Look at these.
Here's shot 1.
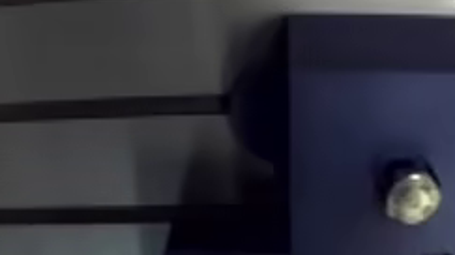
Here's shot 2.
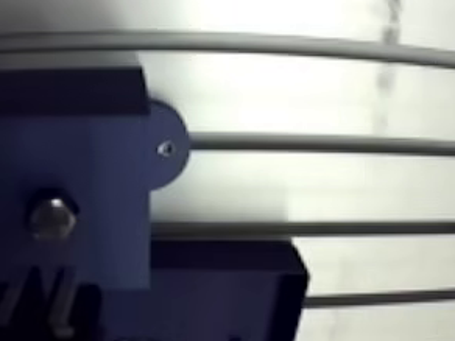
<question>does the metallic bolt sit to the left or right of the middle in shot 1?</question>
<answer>Right.</answer>
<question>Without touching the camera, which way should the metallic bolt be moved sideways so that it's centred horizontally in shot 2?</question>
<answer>Right.</answer>
